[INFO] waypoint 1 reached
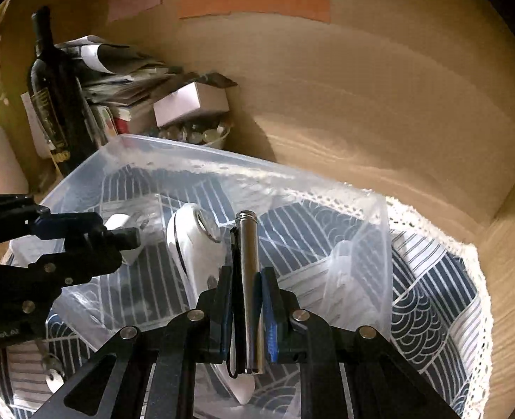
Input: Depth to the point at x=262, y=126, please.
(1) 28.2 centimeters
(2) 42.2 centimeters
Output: (1) 28.2 centimeters
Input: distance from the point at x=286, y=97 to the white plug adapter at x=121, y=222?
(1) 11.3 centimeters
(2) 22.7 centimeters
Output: (2) 22.7 centimeters
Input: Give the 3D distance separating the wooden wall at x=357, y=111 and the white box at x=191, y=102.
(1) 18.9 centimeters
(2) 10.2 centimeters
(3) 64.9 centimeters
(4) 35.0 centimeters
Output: (1) 18.9 centimeters
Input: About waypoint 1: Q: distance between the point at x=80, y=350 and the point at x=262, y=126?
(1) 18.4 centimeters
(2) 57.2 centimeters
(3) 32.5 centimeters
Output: (3) 32.5 centimeters
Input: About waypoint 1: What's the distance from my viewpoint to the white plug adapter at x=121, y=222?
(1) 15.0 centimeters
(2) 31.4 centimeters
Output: (1) 15.0 centimeters
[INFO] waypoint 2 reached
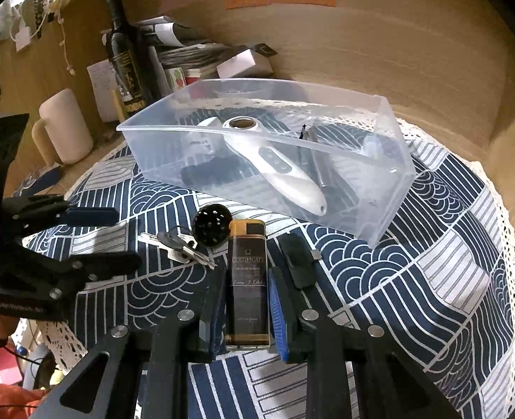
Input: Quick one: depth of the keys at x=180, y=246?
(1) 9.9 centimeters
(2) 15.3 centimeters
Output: (2) 15.3 centimeters
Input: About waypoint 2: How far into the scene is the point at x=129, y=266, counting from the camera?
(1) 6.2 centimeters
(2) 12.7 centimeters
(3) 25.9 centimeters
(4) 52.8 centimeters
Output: (2) 12.7 centimeters
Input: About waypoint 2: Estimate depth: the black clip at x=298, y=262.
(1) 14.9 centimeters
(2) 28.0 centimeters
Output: (1) 14.9 centimeters
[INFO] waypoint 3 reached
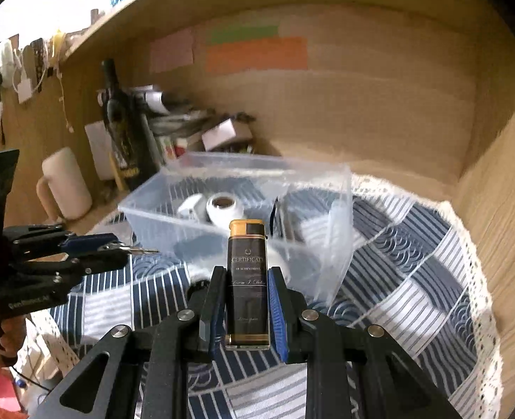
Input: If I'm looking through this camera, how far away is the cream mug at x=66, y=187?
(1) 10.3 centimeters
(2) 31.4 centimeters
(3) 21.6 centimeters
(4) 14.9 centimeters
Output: (2) 31.4 centimeters
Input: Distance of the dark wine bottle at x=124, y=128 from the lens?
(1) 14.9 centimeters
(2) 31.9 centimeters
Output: (2) 31.9 centimeters
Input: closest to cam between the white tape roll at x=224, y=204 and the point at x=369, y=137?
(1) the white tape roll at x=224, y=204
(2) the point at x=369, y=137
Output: (1) the white tape roll at x=224, y=204
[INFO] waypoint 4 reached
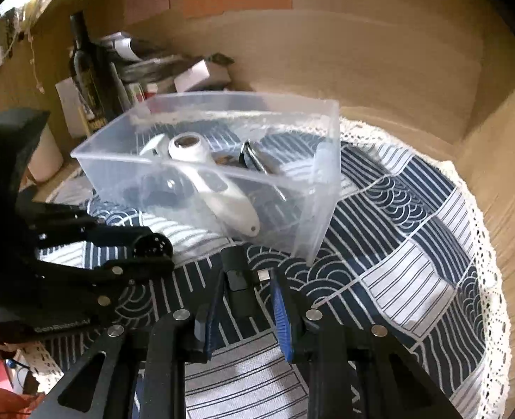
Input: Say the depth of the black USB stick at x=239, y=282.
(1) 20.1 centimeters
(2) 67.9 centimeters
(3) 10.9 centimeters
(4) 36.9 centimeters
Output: (3) 10.9 centimeters
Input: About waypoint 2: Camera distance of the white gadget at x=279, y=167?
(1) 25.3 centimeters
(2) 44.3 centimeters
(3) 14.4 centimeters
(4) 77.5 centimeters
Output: (3) 14.4 centimeters
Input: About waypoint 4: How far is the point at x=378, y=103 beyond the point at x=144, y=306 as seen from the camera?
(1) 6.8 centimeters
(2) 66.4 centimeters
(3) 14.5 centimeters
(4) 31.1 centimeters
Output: (3) 14.5 centimeters
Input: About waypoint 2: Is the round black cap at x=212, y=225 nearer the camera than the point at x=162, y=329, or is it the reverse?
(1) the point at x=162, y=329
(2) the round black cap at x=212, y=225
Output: (1) the point at x=162, y=329
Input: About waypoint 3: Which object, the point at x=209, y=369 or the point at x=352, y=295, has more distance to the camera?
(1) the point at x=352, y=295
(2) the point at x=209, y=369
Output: (1) the point at x=352, y=295
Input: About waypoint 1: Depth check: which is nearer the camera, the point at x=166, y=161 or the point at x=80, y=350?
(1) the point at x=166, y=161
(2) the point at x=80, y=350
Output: (2) the point at x=80, y=350
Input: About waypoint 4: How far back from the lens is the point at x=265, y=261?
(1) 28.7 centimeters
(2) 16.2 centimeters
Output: (2) 16.2 centimeters
